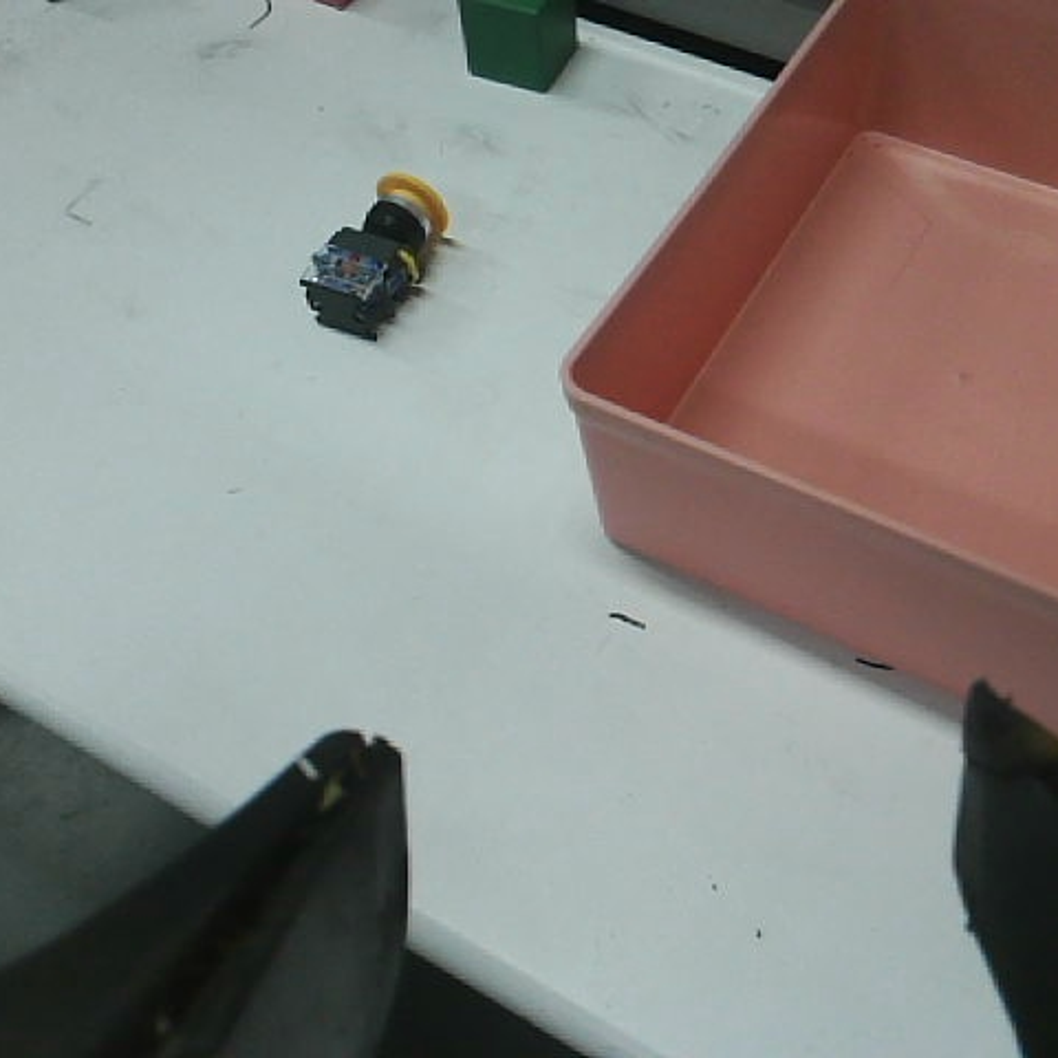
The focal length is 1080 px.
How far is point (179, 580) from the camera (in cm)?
43.9
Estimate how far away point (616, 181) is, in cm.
57.8
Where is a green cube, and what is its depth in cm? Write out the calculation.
Pixel: (519, 42)
Edges: (466, 46), (576, 46)
Apparent size = 576 − 466 = 110 px
Physical size ≈ 6.3 cm
Depth = focal length × physical size / apparent size = 1080 × 6.3 / 110 = 61.9 cm
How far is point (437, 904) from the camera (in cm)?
37.0
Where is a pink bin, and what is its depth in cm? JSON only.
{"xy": [959, 380], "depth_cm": 49.7}
